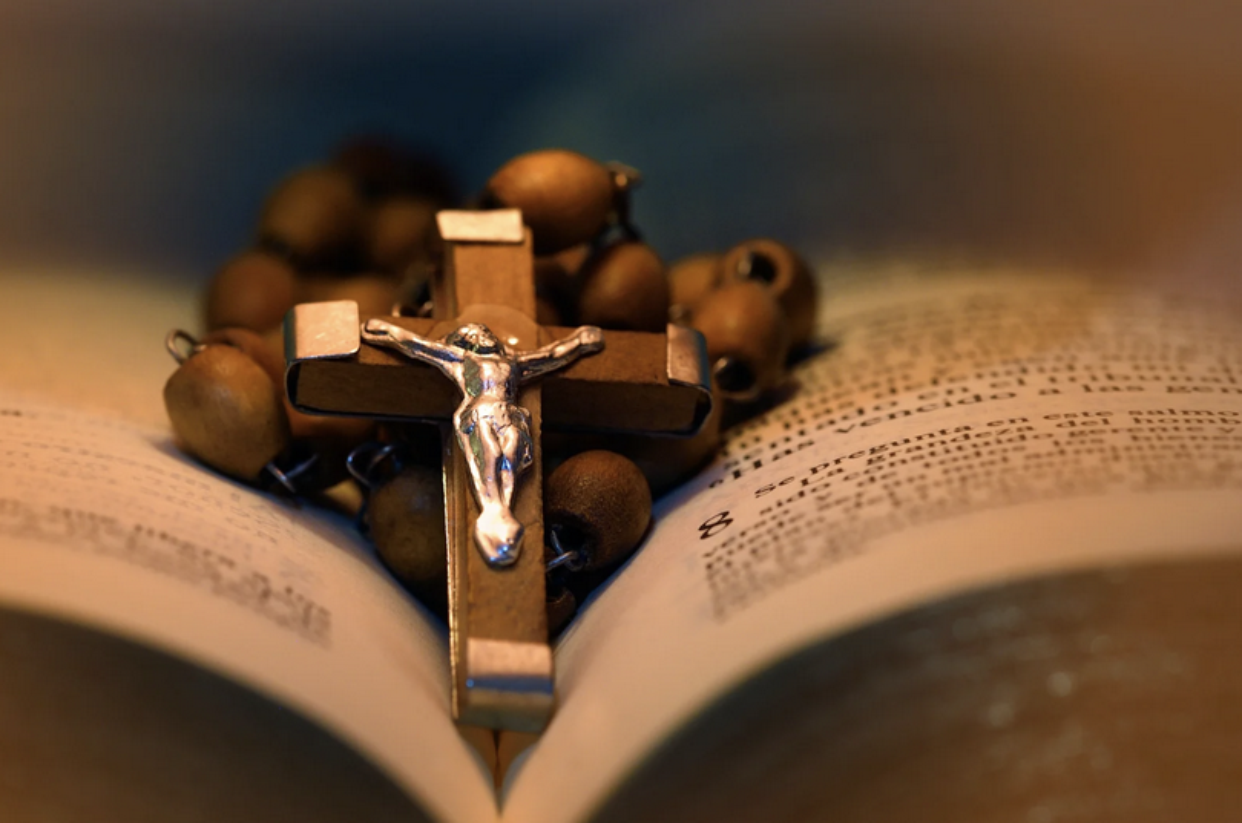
### Quick check: width of the wooden crucifix (mm)? Reply in plain English.
About 35 mm.

### The crucified figure at <488, 411>, length end to end (mm)? Reply in plain English.
Best guess, 20 mm.

### Is the breadth of the rosary smaller than 80 mm?
yes

### How far are the crucified figure at <488, 411> and the wooden crucifix at <451, 402> from each other (mm)? Reply in plain English.
About 6 mm.

### What is the longest dimension of the oval wooden bead at <411, 529> (mm)? Reply in plain English.
Somewhere around 12 mm.

### The rosary at <482, 385> to the oval wooden bead at <411, 529>, how far (mm)? Reply in plain English.
I get 14 mm.

